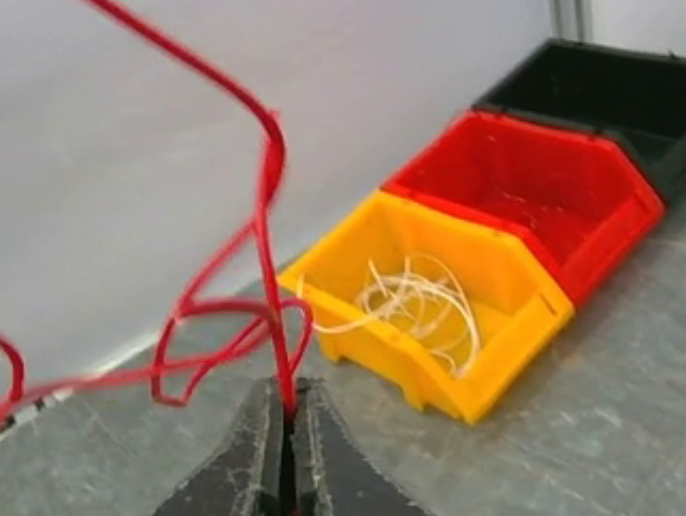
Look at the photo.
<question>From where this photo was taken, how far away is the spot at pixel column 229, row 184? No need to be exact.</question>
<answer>about 790 mm</answer>
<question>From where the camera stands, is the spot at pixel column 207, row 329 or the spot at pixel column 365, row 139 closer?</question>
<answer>the spot at pixel column 207, row 329</answer>
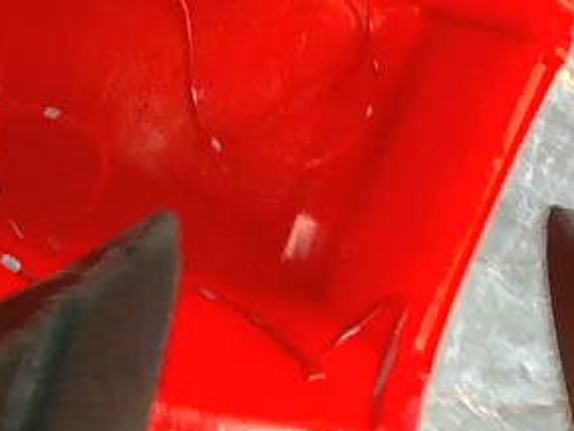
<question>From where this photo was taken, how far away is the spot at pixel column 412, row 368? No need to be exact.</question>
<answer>about 216 mm</answer>
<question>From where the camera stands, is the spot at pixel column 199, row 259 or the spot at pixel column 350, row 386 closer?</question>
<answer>the spot at pixel column 350, row 386</answer>
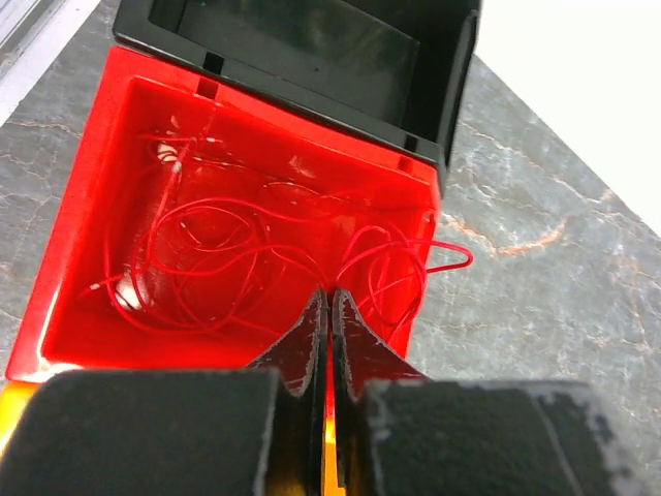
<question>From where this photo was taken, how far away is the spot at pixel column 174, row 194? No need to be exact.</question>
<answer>about 215 mm</answer>
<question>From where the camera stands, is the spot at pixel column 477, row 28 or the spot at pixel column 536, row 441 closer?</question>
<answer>the spot at pixel column 536, row 441</answer>
